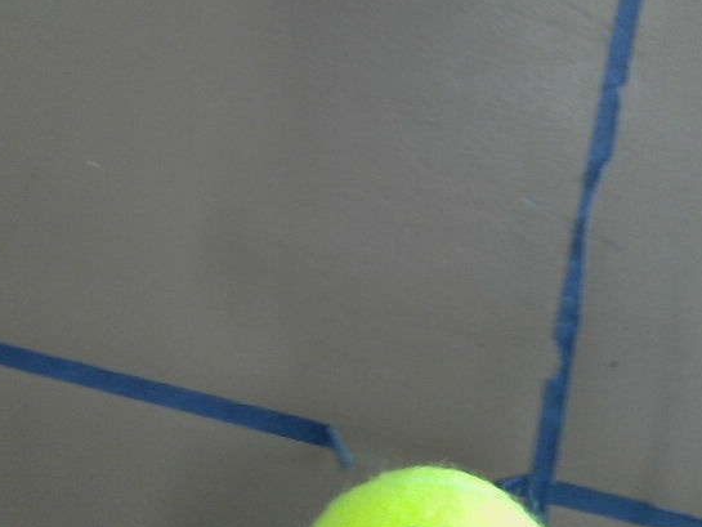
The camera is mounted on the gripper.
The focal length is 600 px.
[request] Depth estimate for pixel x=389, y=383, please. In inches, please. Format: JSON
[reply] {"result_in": 10.2}
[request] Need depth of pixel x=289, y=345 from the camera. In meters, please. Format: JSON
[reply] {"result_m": 0.266}
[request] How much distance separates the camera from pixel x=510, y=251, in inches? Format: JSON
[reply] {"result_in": 10.2}
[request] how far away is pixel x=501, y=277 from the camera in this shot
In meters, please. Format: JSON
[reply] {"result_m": 0.259}
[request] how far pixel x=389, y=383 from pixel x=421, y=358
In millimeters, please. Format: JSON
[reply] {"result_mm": 18}
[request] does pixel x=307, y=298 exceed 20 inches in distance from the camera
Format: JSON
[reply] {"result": false}
